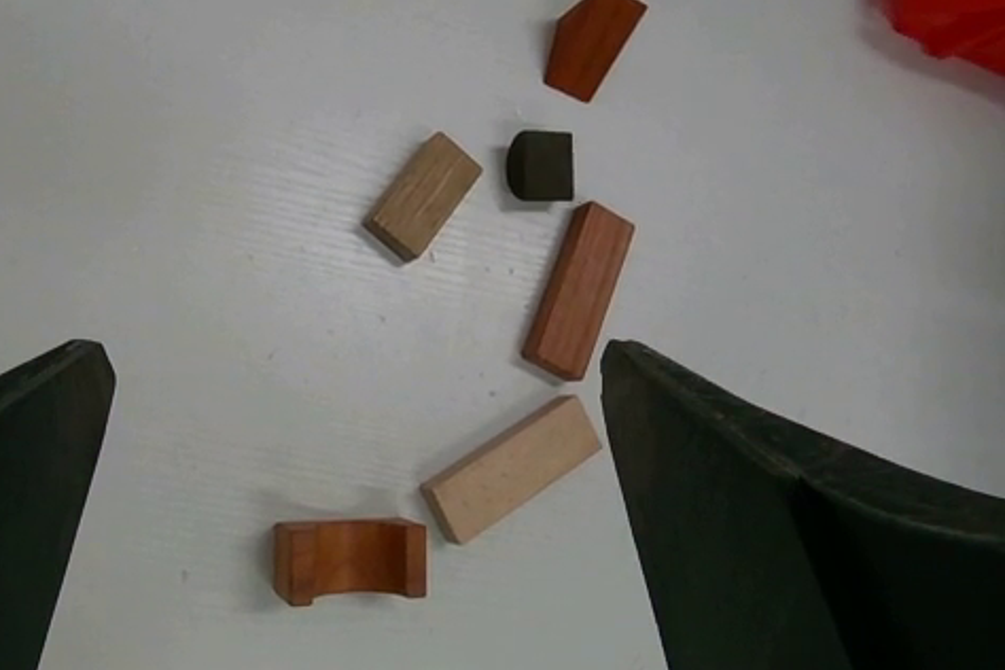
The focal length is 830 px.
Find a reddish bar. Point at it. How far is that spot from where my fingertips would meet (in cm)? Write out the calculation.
Where the fingertips would meet: pixel (350, 357), depth: about 14.9 cm
Reddish bar: pixel (579, 289), depth: about 41.6 cm
Ahead = object depth - fingertip depth = 41.6 - 14.9 = 26.7 cm
Right of the fingertips: about 10.4 cm
Down from the fingertips: about -0.5 cm
Straight-line distance = sqrt(ahead^2 + right^2 + down^2) = sqrt(26.7^2 + 10.4^2 + (-0.5)^2) = 28.7 cm
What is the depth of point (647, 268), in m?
0.45
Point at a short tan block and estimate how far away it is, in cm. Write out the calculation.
Location: (425, 196)
Edges: (395, 175), (451, 217)
Apparent size = sqrt((451 - 395)^2 + (217 - 175)^2) = 70 px
Physical size: about 3.4 cm
Depth = focal length * physical size / apparent size = 830 * 3.4 / 70 = 40.3 cm
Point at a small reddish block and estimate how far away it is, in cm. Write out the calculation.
Location: (596, 41)
Edges: (558, 21), (615, 56)
Apparent size = sqrt((615 - 558)^2 + (56 - 21)^2) = 67 px
Physical size: about 3.6 cm
Depth = focal length * physical size / apparent size = 830 * 3.6 / 67 = 44.6 cm
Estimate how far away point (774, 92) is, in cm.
50.0
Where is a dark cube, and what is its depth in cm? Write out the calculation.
Location: (539, 162)
Edges: (539, 130), (539, 200)
Apparent size = 200 - 130 = 70 px
Physical size: about 3.5 cm
Depth = focal length * physical size / apparent size = 830 * 3.5 / 70 = 41.5 cm
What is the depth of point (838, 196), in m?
0.50
